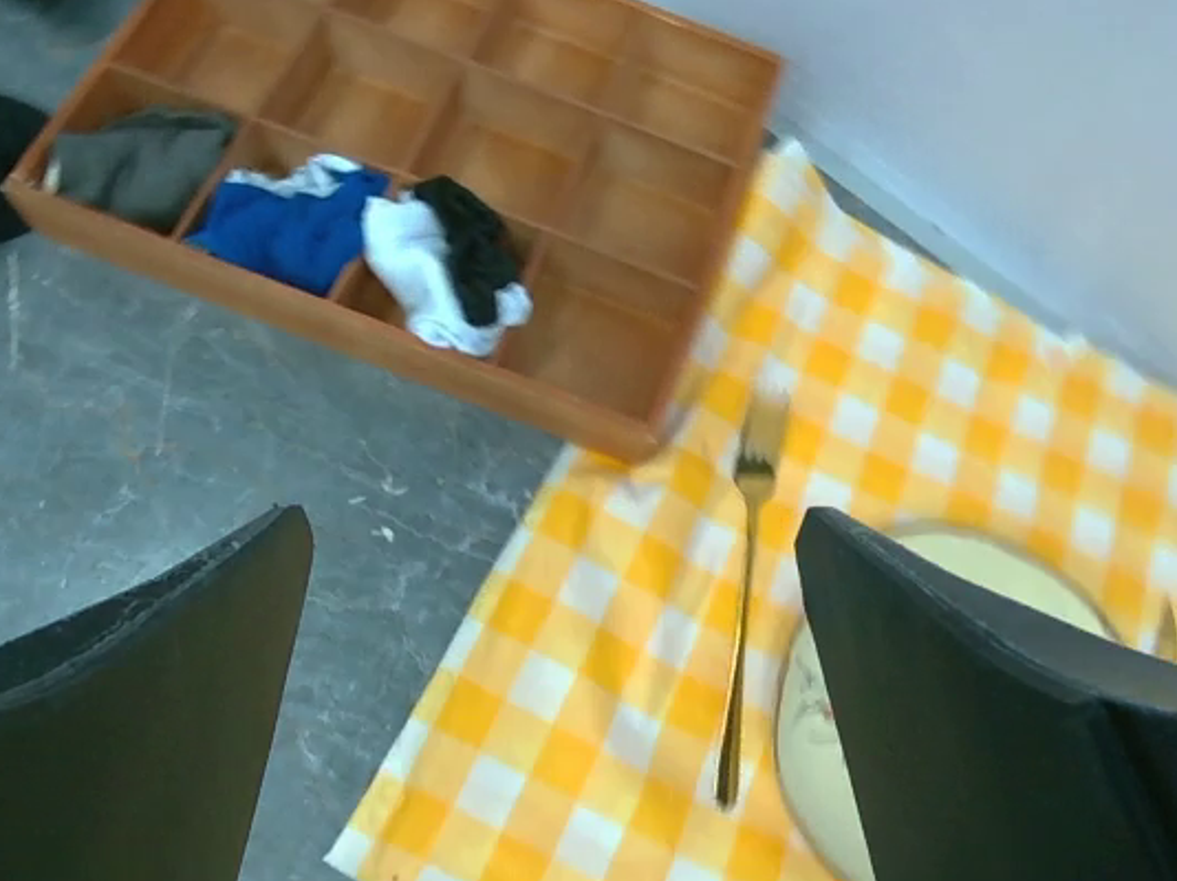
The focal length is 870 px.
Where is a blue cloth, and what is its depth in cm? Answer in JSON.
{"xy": [292, 227], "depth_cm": 43.0}
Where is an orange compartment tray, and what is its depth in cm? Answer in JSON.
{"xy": [355, 29], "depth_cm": 49.0}
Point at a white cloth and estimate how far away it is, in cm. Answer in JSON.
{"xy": [404, 238], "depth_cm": 43.5}
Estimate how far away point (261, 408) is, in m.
0.450
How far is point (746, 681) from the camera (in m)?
0.431
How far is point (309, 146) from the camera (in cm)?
45.6
